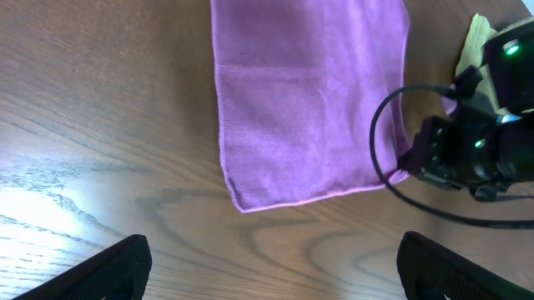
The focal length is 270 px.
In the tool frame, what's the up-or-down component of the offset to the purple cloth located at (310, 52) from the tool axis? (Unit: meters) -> 0.033 metres up
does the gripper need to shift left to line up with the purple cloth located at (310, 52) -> no
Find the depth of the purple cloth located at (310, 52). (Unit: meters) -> 0.335 metres
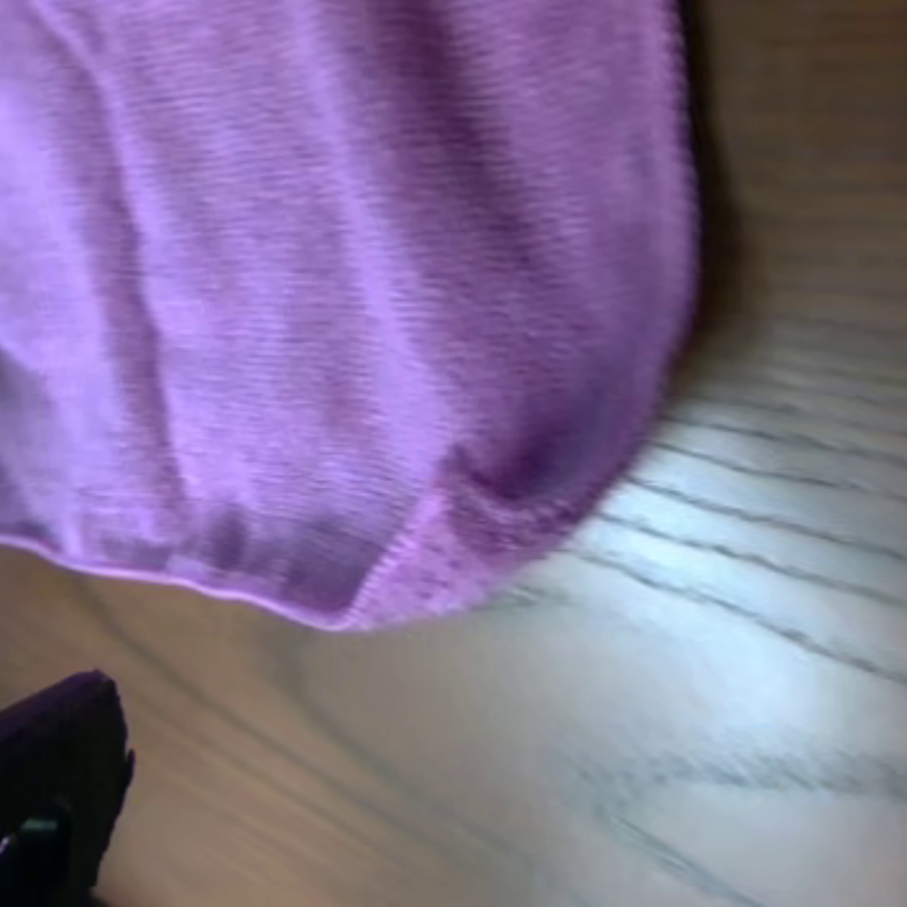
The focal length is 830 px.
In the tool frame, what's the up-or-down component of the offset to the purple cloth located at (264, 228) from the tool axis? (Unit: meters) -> 0.039 metres up
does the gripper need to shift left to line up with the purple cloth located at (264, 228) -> yes
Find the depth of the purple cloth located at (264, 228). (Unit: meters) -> 0.182 metres
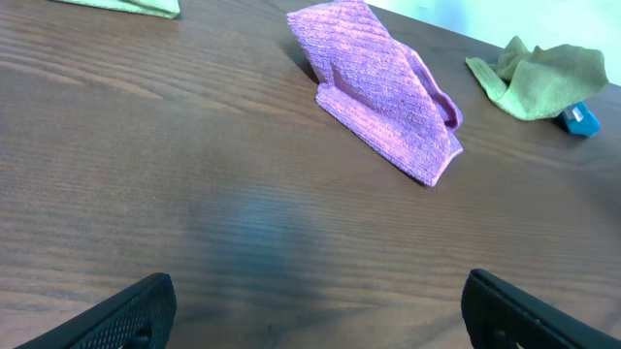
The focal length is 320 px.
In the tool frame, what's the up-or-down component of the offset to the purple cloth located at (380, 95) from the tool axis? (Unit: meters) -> 0.005 metres up
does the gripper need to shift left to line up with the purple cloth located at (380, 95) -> no
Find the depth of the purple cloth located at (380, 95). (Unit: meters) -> 0.317 metres
